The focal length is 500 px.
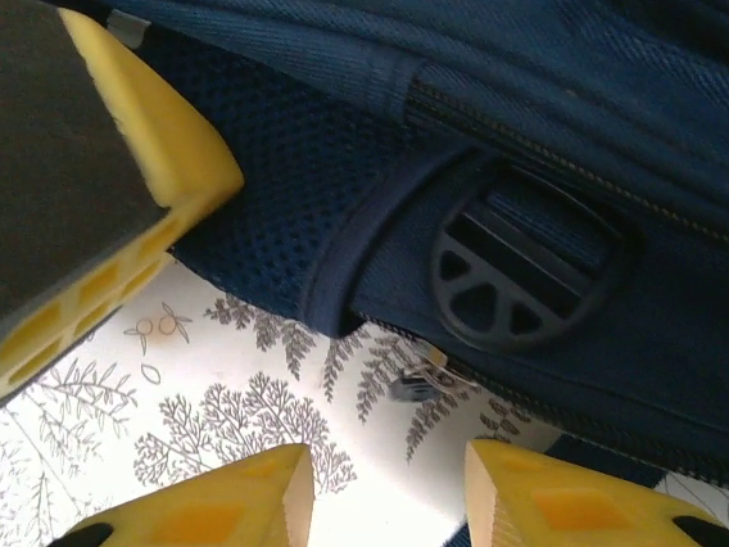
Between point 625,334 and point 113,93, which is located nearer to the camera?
point 113,93

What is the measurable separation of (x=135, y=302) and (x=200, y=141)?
110mm

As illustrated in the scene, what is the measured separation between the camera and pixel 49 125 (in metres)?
0.07

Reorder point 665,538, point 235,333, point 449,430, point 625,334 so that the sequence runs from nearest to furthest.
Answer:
point 665,538 < point 625,334 < point 449,430 < point 235,333

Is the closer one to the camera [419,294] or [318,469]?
[419,294]

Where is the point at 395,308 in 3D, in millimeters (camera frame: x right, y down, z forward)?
(7, 7, 104)

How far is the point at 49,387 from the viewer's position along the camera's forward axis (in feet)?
0.60

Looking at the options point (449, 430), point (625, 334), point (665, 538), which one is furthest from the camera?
point (449, 430)

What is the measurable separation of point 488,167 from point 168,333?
0.13 meters

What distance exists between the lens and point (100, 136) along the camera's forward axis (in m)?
0.07

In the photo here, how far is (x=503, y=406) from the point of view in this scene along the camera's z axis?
0.15 m

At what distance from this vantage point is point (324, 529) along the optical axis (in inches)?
6.03

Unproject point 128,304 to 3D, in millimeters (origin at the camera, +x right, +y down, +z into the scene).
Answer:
(-84, 11, 182)

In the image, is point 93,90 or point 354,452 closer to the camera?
point 93,90

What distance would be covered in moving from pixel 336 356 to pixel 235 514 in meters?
0.09

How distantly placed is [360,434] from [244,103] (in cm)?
10.1

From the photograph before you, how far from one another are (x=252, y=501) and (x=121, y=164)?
5.1cm

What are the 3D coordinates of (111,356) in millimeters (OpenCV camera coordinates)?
(-90, 29, 180)

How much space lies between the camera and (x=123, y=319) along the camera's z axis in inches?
7.15

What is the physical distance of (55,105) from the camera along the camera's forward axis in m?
0.07

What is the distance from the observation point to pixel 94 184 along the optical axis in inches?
2.69

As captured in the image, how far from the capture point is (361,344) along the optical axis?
160mm
